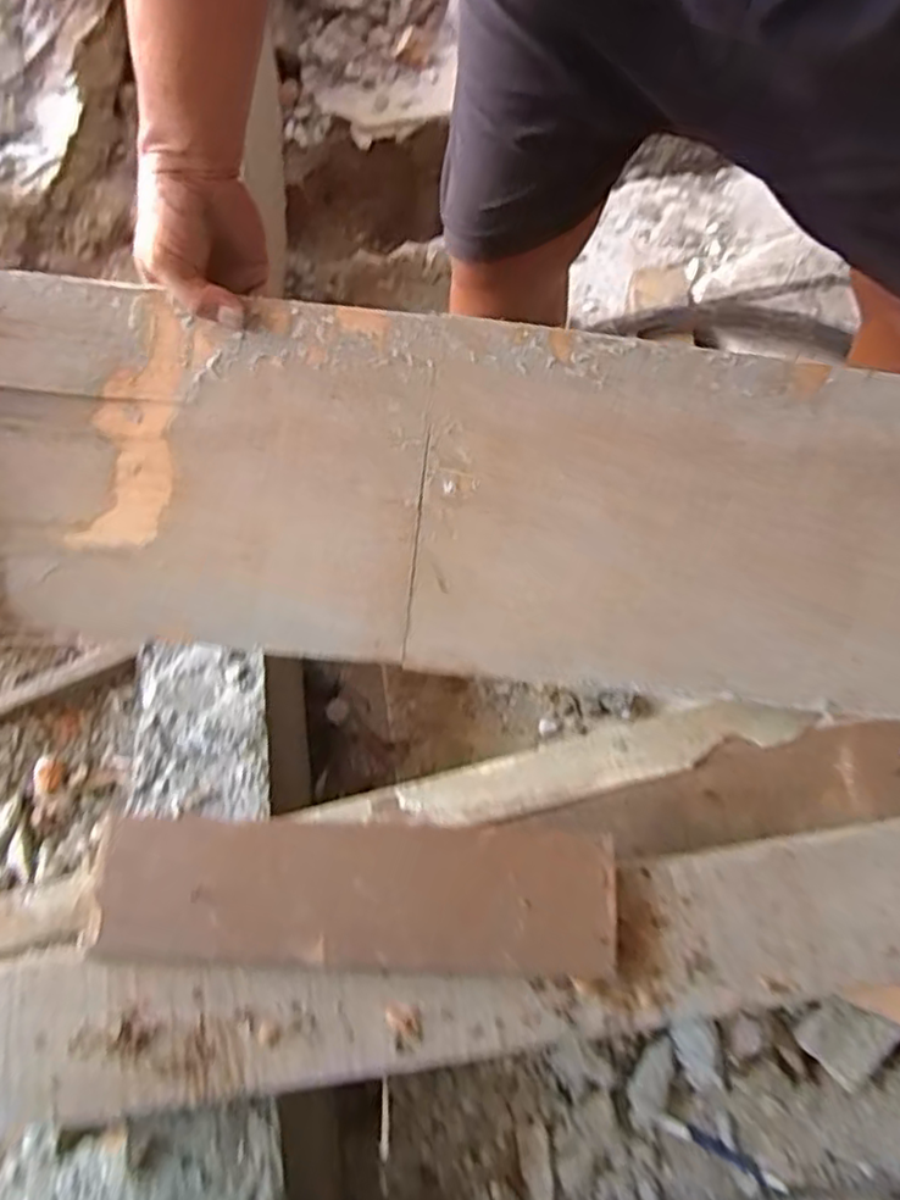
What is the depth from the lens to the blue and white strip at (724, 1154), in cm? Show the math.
Edges: (656, 1116), (789, 1189)
Physical span parallel to the image plane ≈ 16.5 cm
Span in pixels = √((789 - 656)² + (1189 - 1116)²) = 152 px
Focal length ≈ 760 px
Distance from the camera = focal length · physical span / span in pixels = 760 · 16.5 / 152 = 82.5 cm
